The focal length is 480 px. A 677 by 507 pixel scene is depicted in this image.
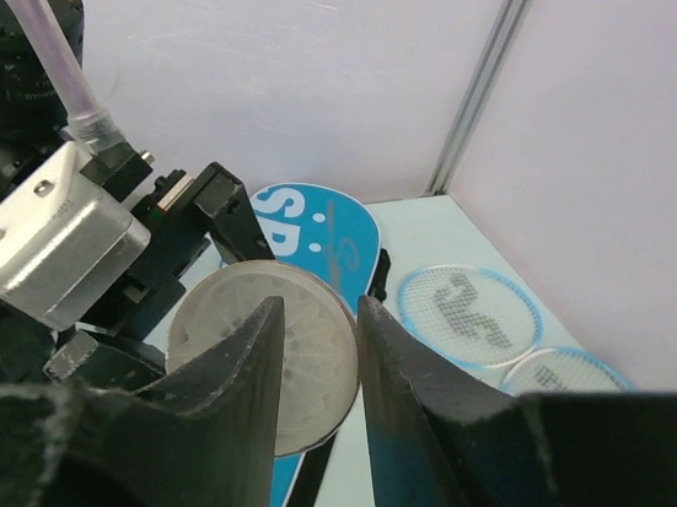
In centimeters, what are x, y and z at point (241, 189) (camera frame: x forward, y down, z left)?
(21.1, -2.8, 4.3)

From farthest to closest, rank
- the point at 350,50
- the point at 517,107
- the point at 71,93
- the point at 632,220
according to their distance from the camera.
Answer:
the point at 517,107, the point at 350,50, the point at 632,220, the point at 71,93

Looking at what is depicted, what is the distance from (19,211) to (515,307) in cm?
75.4

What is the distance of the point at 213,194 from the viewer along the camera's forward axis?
0.21 meters

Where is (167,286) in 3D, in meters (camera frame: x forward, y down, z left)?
(0.247, 0.017, 0.089)

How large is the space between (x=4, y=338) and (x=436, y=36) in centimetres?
72.4

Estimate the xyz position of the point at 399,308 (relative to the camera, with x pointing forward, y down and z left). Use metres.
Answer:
(0.725, 0.083, -0.091)

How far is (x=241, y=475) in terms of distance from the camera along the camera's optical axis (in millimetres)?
75

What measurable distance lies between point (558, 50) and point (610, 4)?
0.09 metres

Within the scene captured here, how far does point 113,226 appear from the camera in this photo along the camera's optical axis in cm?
15.2

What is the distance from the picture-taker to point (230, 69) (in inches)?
26.85

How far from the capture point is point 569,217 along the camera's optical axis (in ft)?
2.49

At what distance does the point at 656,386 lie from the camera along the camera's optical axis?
0.67 meters

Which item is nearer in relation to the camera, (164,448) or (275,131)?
(164,448)

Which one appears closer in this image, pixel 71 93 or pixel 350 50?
pixel 71 93

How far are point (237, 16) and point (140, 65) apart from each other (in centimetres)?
14.5

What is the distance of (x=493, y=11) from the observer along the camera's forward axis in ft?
2.58

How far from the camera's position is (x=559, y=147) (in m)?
0.76

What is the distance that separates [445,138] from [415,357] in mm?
911

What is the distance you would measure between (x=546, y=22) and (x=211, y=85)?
521mm

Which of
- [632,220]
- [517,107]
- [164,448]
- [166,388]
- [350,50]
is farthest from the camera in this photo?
[517,107]

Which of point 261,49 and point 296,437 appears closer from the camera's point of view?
point 296,437

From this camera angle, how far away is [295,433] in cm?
15.6
